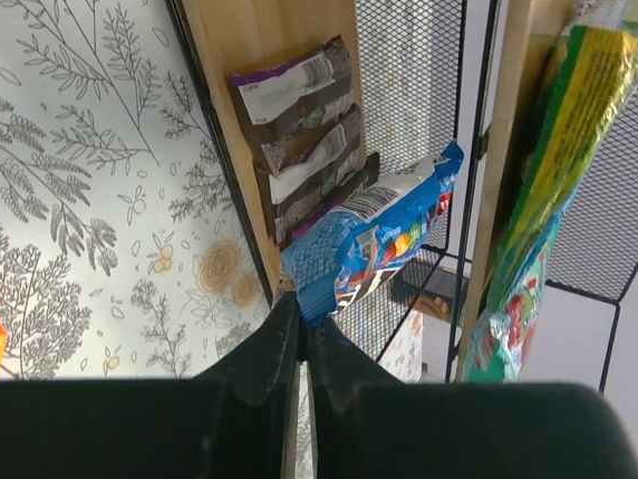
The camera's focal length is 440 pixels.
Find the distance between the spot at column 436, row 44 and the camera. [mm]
I'd say 517 millimetres.
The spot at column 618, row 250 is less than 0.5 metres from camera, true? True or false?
true
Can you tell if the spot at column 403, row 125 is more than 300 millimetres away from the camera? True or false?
true
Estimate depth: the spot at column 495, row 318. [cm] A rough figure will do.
Somewhere near 22 centimetres.
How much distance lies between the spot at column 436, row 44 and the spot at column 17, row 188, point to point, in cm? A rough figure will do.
Estimated: 47 centimetres.
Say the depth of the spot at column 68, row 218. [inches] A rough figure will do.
I'd estimate 8 inches.
